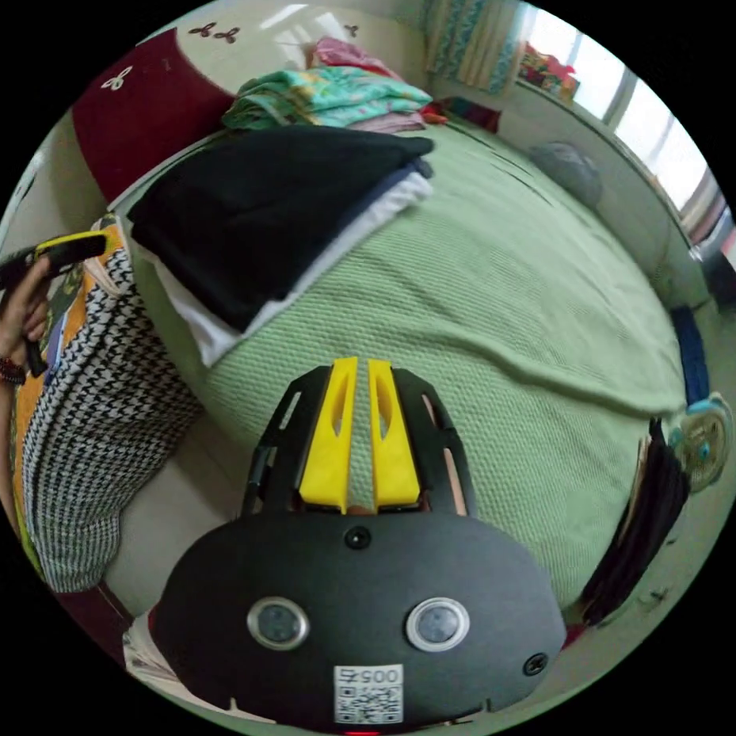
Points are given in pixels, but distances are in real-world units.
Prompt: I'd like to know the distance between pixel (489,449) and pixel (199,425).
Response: 29.9 in

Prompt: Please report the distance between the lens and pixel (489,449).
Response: 7.3 in

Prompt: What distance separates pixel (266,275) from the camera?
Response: 7.6 in

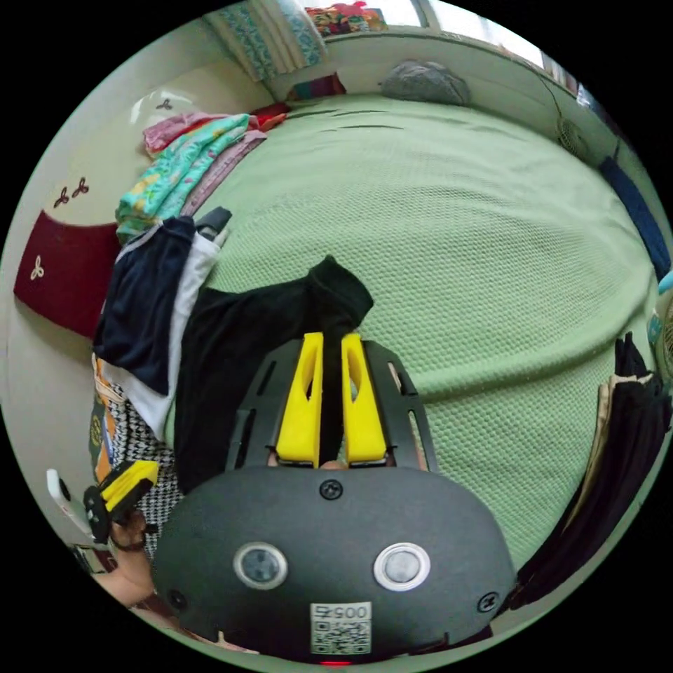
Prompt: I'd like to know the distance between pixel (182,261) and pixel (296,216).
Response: 6.9 in

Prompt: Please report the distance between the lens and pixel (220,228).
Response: 10.2 in

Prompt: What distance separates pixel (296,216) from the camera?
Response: 9.7 in

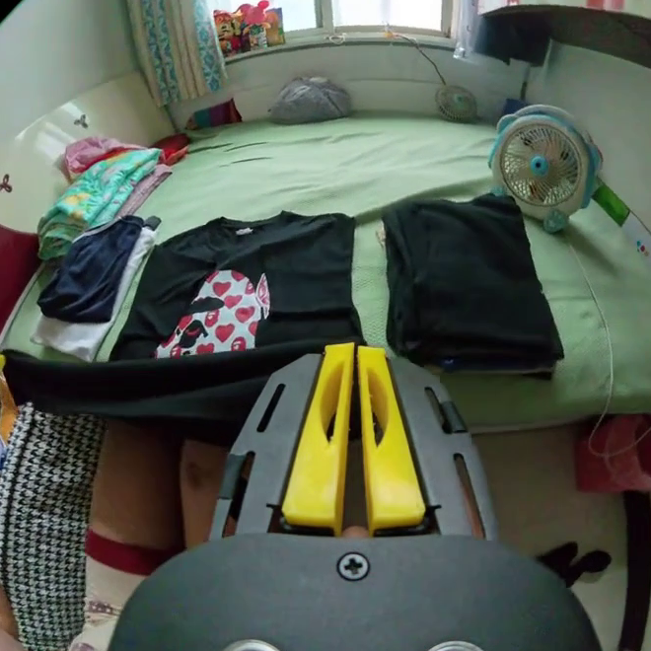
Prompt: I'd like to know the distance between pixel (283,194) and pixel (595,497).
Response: 50.9 in

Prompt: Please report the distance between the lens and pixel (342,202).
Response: 24.7 in

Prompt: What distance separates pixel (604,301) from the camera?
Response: 14.5 in

